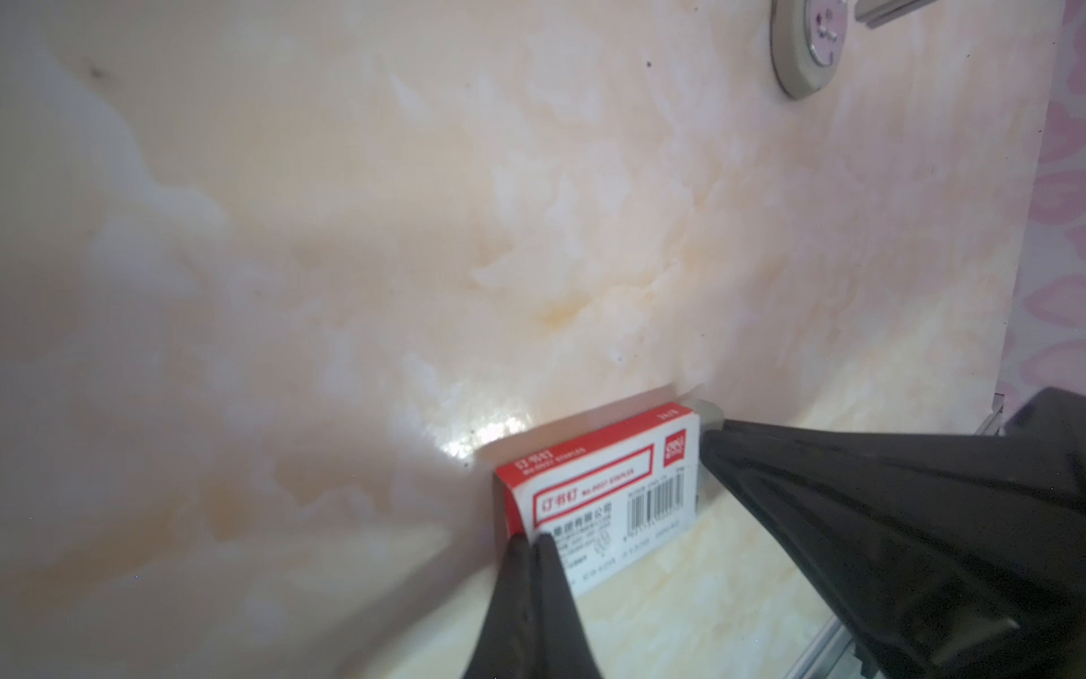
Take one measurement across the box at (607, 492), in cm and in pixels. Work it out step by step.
True size ≈ 4.1 cm
Opposite edges: (586, 435), (633, 561)
Size in pixels = √((633 − 586)² + (561 − 435)²) = 134 px
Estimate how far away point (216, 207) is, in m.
0.063
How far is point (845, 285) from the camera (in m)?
0.191
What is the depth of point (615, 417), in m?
0.119
